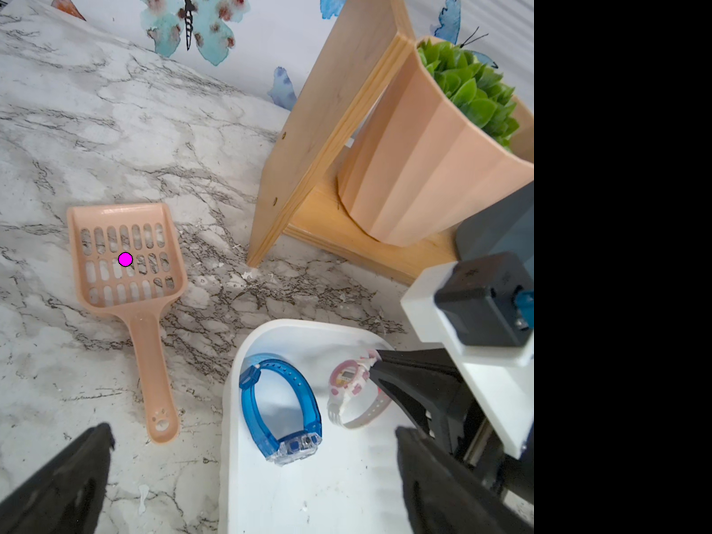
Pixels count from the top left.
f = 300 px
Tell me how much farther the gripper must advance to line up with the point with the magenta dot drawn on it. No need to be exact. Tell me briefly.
Close to 19 cm.

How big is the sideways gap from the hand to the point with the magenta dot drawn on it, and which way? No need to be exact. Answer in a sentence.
It comes to 12 cm left.

